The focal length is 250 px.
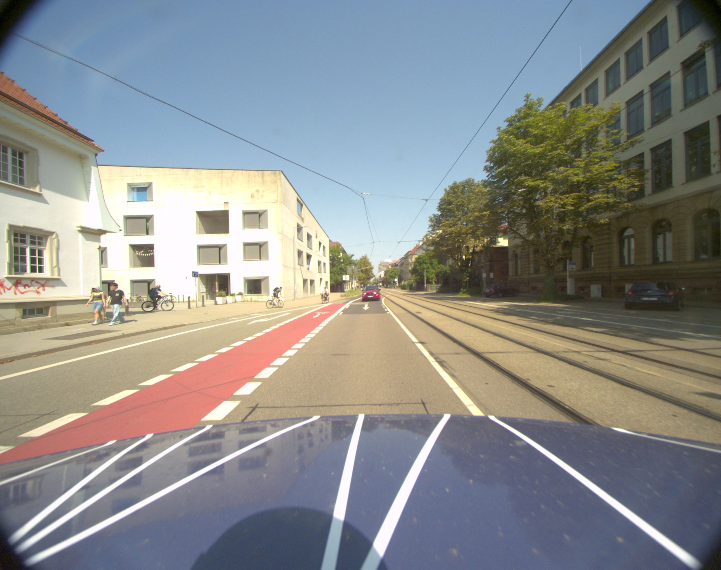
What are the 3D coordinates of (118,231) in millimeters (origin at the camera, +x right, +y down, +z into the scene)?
(-11918, -2760, 12393)

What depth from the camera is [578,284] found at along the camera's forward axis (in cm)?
2301

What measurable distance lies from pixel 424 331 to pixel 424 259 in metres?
52.9

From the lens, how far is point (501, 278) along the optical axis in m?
41.5

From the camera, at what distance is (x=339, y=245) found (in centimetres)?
6077

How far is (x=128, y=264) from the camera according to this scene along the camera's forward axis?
26.7 meters

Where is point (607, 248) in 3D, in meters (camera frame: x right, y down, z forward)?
(19.63, -3.15, 20.25)

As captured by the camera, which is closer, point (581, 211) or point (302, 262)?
point (581, 211)

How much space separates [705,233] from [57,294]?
1337 inches

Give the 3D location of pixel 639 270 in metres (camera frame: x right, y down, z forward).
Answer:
(19.72, -1.21, 17.99)

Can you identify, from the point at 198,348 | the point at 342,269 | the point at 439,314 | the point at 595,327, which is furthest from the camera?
the point at 342,269

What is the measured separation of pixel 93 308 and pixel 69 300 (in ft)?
3.00

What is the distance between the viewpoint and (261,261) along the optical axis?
2612 centimetres

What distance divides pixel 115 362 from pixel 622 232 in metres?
29.9

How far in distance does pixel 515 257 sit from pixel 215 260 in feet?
123

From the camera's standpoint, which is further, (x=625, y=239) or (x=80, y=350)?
(x=625, y=239)

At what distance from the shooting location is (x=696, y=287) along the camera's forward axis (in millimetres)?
15019

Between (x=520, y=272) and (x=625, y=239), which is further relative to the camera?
(x=520, y=272)

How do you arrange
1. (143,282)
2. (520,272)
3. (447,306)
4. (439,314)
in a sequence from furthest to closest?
1. (520,272)
2. (143,282)
3. (447,306)
4. (439,314)

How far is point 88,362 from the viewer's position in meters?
6.29

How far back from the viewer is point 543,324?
892 centimetres

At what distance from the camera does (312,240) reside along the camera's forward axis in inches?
1555

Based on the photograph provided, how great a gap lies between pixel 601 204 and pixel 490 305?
35.8 ft
